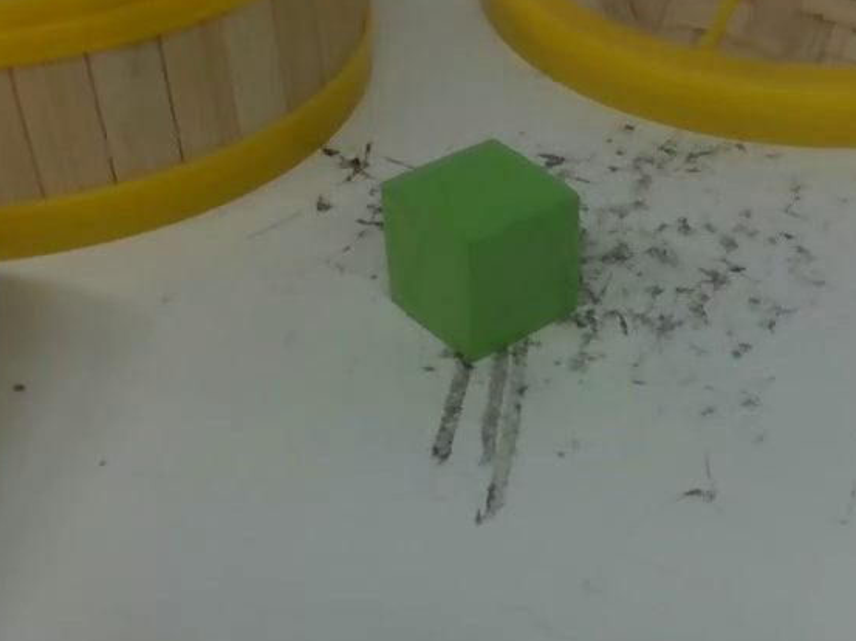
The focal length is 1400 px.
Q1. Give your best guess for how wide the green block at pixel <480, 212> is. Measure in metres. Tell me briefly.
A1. The green block at pixel <480, 212>: about 0.051 m.

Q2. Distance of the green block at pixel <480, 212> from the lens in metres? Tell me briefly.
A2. 0.324 m, roughly.

